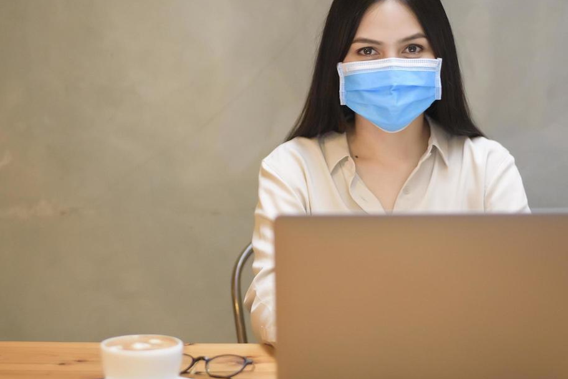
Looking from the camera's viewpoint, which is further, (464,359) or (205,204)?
(205,204)

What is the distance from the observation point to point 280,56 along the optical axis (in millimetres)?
2711

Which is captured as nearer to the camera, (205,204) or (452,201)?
(452,201)

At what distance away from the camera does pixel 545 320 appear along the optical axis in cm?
92

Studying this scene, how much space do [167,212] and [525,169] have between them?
1228 mm

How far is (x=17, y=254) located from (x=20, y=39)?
0.74 metres

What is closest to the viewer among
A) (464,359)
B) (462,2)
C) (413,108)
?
(464,359)

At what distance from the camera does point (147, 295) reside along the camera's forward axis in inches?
111

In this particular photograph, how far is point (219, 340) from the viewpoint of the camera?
282cm

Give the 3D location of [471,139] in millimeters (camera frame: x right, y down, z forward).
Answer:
(464, -125, 1991)

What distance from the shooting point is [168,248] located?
2793 millimetres

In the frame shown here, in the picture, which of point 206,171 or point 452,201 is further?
point 206,171

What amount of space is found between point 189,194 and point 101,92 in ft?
1.51

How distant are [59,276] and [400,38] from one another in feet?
5.18

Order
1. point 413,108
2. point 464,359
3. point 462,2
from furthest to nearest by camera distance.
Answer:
point 462,2 > point 413,108 > point 464,359

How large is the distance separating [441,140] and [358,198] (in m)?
0.26

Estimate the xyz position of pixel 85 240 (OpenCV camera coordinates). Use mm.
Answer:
(-683, 177, 2805)

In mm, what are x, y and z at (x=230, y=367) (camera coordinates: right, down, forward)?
(-82, 273, 1255)

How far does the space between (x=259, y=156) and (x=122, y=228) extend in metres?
0.54

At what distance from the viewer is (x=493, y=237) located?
2.96 ft

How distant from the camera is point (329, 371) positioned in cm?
93

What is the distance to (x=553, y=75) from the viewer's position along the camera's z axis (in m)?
2.67

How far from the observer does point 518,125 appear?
2.69 meters
